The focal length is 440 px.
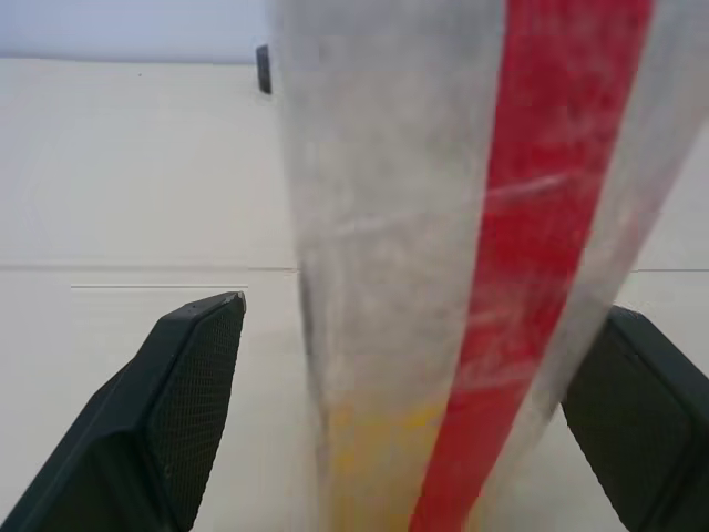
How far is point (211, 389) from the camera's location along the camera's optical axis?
78mm

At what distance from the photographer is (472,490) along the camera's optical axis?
80mm

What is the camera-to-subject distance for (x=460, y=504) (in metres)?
0.08

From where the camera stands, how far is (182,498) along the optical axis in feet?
0.22

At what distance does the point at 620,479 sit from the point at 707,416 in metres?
0.02

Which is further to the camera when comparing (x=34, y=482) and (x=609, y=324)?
(x=609, y=324)

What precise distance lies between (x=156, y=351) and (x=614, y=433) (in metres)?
0.08

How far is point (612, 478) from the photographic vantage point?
74 mm

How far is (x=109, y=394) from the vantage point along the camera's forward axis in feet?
0.20

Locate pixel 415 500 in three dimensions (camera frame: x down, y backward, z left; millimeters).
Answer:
(40, -75, -11)

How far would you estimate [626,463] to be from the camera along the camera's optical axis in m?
0.07

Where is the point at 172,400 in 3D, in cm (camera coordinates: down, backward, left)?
(2.0, -6.4, 2.7)

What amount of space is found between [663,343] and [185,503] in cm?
8.1

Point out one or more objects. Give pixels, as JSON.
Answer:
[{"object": "little orange drink", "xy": [377, 467]}]

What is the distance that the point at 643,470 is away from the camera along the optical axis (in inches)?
2.64

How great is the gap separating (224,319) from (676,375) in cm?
7.8
